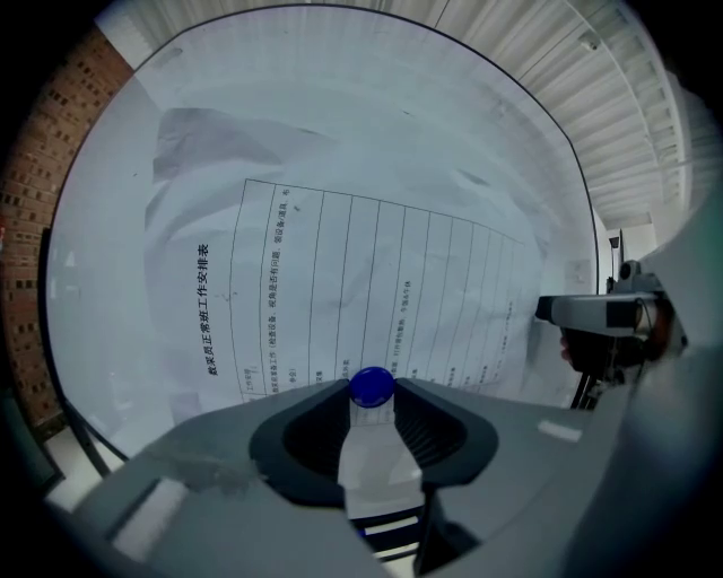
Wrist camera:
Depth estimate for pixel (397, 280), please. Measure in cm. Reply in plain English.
Seen from the camera, pixel (397, 280) lies at a depth of 10.8 cm.
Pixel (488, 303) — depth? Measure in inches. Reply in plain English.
Measured from the camera, pixel (488, 303) is 4.9 in away.
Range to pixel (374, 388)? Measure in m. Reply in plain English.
The z-distance from the camera to pixel (374, 388) is 0.096 m.
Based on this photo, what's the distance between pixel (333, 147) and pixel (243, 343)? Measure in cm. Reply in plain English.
The Euclidean distance from pixel (333, 147) to pixel (243, 343) measures 13.8 cm.
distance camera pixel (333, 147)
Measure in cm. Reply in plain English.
The depth of pixel (333, 147) is 9.1 cm.
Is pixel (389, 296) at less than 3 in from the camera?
No.
